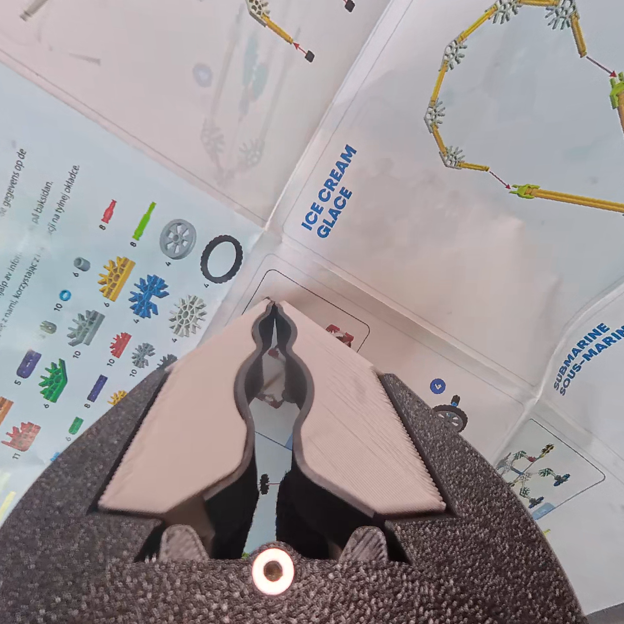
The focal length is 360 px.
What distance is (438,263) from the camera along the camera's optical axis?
0.557 feet

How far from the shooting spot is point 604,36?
0.511ft

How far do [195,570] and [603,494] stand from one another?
229 millimetres

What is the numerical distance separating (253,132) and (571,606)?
162 mm

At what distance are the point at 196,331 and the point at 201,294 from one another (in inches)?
0.66

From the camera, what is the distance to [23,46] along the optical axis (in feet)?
0.415

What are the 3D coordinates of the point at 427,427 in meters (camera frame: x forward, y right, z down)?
(0.082, 0.025, 0.027)

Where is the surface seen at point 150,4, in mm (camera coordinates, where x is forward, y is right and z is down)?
(133, -59, -108)

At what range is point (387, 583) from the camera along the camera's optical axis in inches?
1.92

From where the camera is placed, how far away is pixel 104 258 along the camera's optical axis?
142mm

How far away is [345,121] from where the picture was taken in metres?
0.156

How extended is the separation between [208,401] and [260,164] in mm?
107

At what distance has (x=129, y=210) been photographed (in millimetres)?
142

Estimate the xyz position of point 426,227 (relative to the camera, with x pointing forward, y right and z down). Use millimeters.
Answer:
(167, 48, -35)

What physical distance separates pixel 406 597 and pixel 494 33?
0.187 meters

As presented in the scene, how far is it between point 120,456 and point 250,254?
0.105 meters

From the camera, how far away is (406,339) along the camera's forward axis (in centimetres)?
17.1

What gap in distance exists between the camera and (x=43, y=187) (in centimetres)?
13.4
